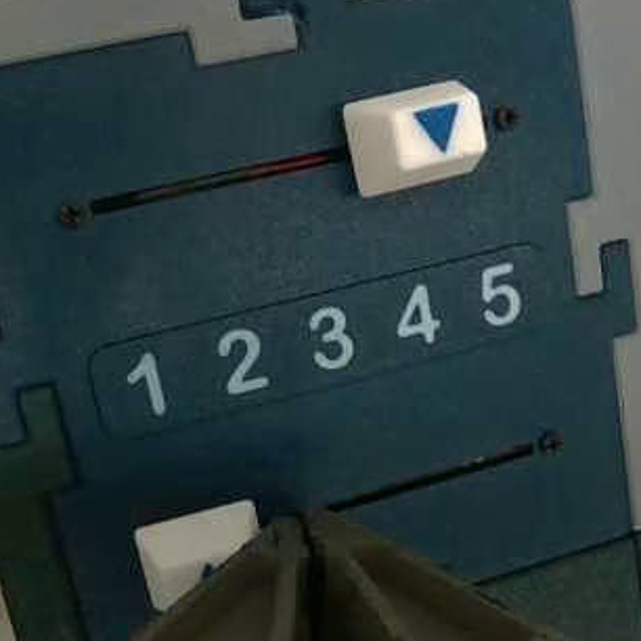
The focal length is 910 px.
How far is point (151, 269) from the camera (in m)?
0.14
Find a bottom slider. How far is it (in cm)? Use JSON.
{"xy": [191, 554], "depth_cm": 14.1}
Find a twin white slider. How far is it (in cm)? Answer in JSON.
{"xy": [415, 139], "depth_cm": 12.7}
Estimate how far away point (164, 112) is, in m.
0.13
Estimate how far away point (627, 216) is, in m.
0.15
